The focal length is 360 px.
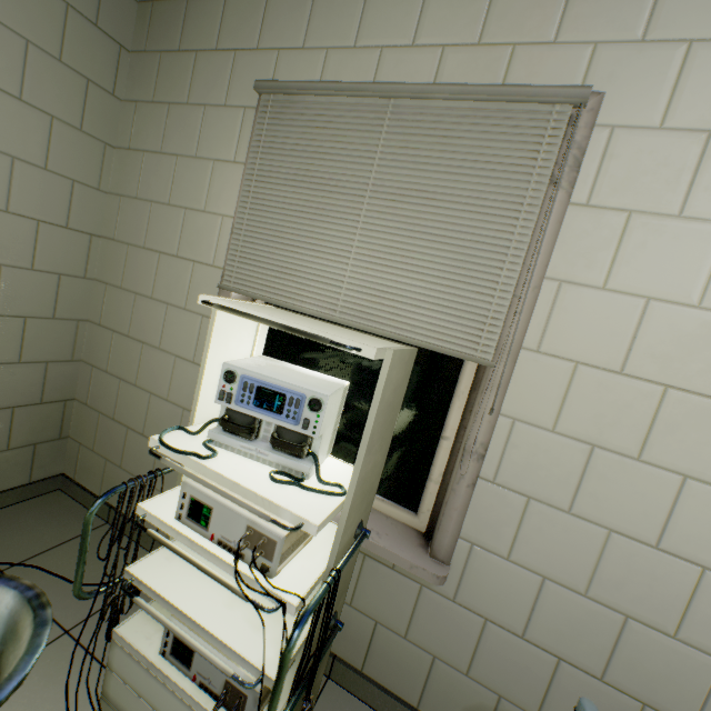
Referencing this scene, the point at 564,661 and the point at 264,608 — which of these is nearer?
the point at 264,608

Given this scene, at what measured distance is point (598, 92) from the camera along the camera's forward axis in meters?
1.13

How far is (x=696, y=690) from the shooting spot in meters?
1.10

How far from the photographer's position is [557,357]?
3.98 ft

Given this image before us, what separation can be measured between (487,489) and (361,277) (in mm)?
937

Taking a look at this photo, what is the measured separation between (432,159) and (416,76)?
0.36m

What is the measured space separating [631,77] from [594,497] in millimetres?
1347

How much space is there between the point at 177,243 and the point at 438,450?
5.40 feet

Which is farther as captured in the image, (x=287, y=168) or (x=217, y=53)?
(x=217, y=53)

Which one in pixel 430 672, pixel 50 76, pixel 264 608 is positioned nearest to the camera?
pixel 264 608

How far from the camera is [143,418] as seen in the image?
1979 mm

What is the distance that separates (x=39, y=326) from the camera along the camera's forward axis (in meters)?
1.92

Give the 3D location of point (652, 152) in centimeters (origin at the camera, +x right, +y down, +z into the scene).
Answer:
(92, -63, 110)

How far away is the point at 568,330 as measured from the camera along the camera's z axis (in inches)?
47.2

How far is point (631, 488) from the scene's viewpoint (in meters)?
1.14

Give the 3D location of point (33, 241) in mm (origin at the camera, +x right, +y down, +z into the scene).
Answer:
(-1625, -575, 1796)

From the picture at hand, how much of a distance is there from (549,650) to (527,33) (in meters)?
2.14

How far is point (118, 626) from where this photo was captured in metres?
1.10

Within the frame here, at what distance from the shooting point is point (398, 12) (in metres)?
1.38

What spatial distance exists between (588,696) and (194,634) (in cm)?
131

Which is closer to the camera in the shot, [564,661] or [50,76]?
[564,661]

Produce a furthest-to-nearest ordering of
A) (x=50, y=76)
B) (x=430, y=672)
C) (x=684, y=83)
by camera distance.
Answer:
(x=50, y=76), (x=430, y=672), (x=684, y=83)

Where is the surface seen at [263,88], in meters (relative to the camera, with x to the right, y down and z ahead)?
(-0.40, -1.15, 1.54)
